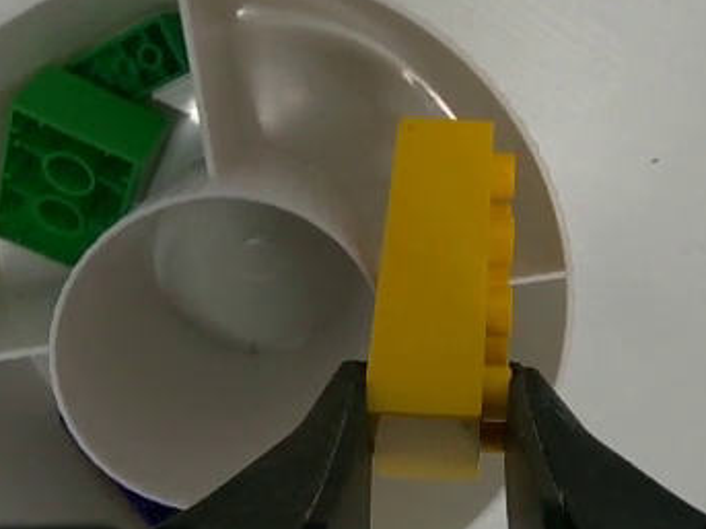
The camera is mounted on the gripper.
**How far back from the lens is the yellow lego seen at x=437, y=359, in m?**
Roughly 0.138 m

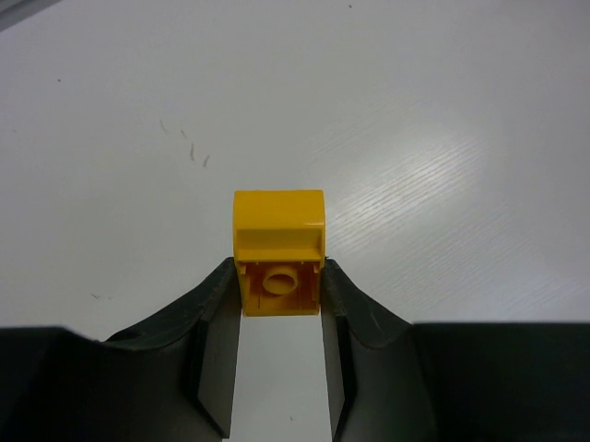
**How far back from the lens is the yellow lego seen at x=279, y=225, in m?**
Roughly 0.122 m

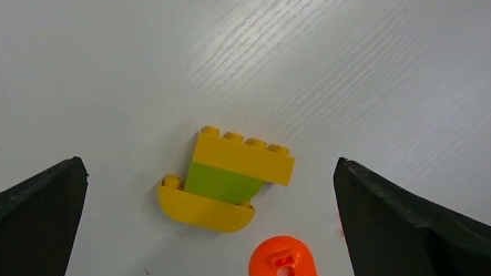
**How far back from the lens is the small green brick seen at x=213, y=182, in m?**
Roughly 0.274 m

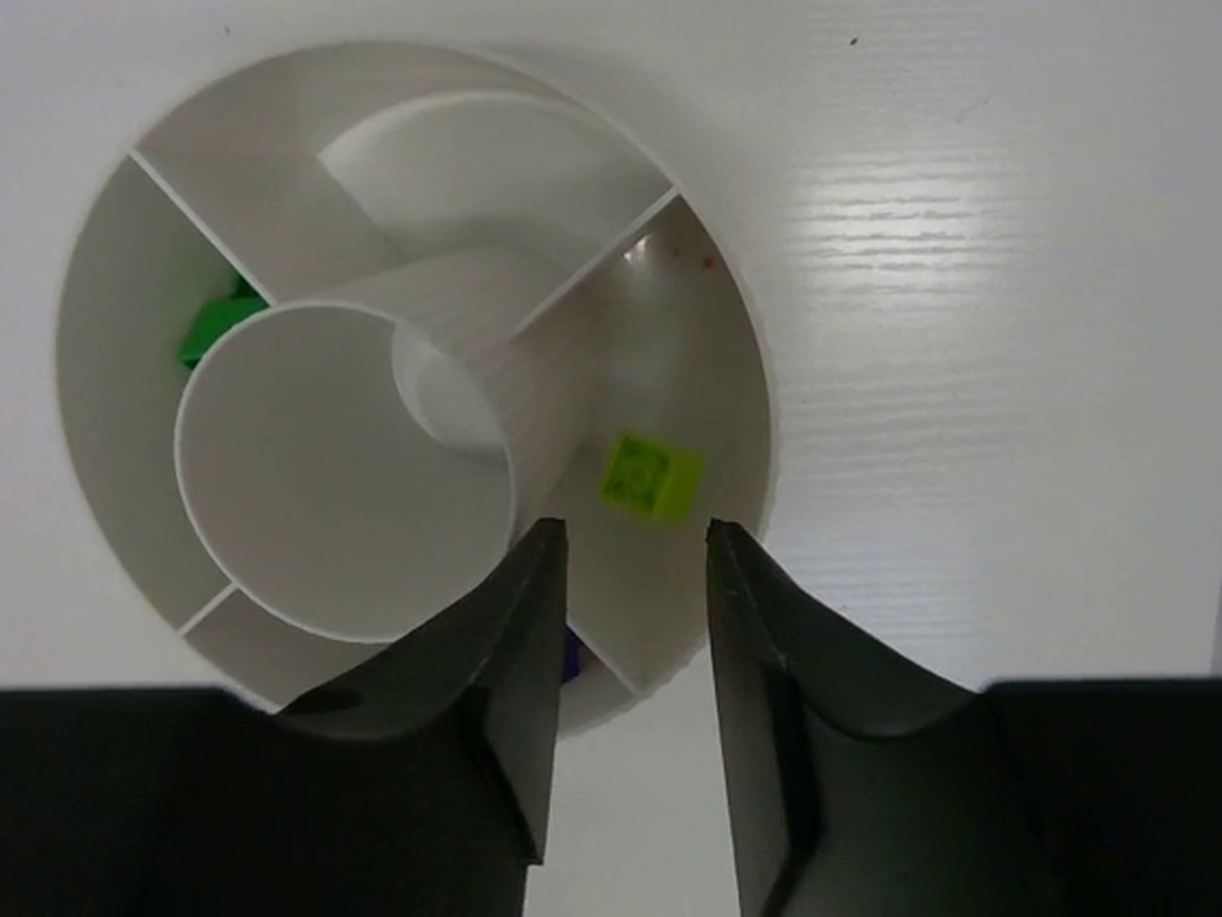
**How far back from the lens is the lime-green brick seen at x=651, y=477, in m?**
Roughly 0.226 m

